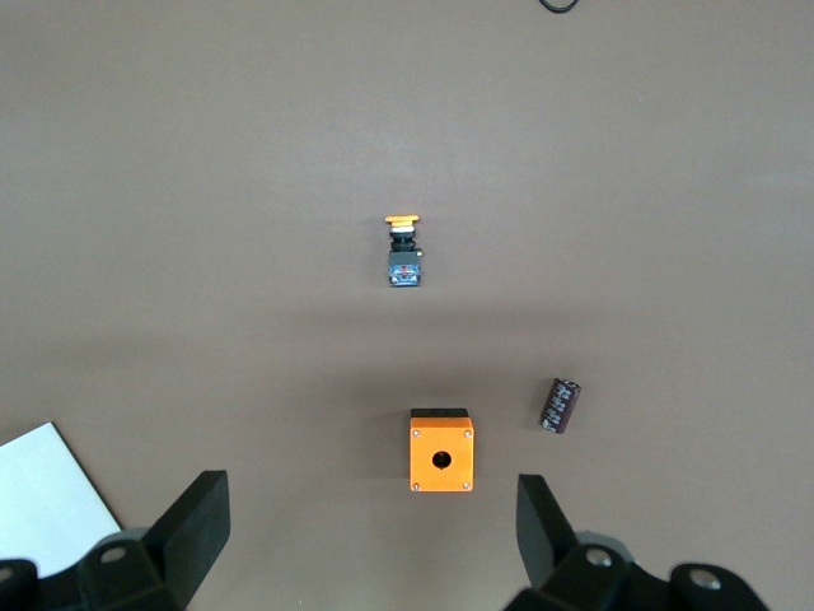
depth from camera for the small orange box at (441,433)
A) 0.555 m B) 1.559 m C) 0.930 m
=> A) 0.555 m
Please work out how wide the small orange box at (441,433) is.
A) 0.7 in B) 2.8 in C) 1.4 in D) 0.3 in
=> B) 2.8 in
